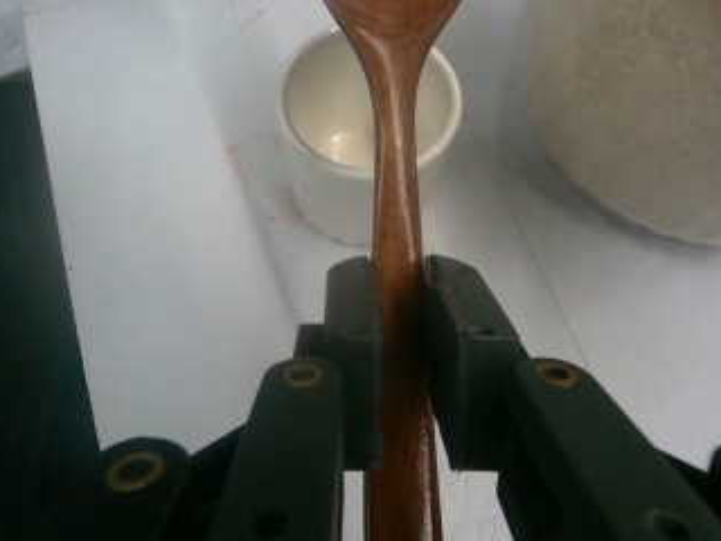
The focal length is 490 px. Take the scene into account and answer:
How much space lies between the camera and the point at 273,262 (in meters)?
0.219

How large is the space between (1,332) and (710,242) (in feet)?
1.198

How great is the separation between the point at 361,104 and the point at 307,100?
0.032 meters

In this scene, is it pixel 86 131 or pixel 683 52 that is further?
pixel 86 131

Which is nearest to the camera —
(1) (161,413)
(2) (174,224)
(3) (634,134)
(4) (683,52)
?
(4) (683,52)

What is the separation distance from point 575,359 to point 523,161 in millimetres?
96

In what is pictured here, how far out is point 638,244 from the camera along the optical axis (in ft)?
0.743

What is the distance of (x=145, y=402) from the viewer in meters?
0.200

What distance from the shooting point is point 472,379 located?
0.240 ft

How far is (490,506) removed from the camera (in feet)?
0.633

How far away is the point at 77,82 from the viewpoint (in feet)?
0.797

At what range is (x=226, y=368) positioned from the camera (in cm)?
20.5

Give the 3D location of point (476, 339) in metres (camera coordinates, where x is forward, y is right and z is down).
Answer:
(0.072, 0.017, 0.010)

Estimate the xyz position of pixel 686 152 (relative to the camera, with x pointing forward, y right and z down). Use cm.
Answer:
(15.8, 10.5, -3.8)

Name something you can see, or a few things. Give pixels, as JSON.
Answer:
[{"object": "cup", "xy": [368, 127]}, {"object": "wooden spoon", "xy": [393, 147]}]

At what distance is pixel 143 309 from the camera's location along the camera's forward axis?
0.211m

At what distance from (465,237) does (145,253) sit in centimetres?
14.5

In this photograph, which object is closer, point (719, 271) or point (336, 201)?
point (336, 201)
